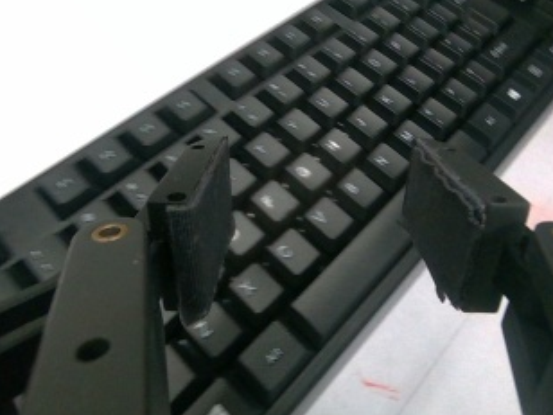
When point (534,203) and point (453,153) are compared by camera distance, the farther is point (534,203).
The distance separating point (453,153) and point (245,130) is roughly 92 millimetres.
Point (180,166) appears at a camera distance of 94 millimetres.
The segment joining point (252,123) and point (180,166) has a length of 77 millimetres.
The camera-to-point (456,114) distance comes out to 177 millimetres.
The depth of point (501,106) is 181 millimetres.
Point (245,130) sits 167 millimetres from the camera.
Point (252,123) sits 165 millimetres from the camera.
